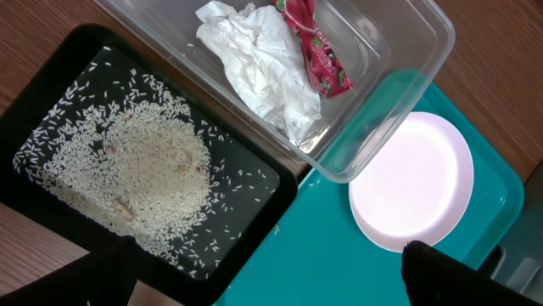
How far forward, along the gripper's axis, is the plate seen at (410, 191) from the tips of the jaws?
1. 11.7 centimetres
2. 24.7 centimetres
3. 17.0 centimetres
2. 24.7 centimetres
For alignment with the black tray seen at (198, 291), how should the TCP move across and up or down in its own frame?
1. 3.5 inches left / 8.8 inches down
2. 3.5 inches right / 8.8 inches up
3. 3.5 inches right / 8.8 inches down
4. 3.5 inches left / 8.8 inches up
1. 3.5 inches left / 8.8 inches down
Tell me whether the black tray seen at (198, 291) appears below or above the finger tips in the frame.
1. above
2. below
2. below
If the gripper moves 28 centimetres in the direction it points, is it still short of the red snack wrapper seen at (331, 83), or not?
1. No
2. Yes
1. No
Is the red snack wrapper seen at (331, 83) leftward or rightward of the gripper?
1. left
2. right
2. right
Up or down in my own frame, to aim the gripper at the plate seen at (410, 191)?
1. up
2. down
2. down
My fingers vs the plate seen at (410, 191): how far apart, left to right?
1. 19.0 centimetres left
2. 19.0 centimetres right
2. 19.0 centimetres right
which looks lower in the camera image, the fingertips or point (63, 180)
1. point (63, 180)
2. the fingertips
2. the fingertips
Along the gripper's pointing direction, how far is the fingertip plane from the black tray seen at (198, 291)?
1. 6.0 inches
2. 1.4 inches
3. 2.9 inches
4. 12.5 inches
1. 6.0 inches
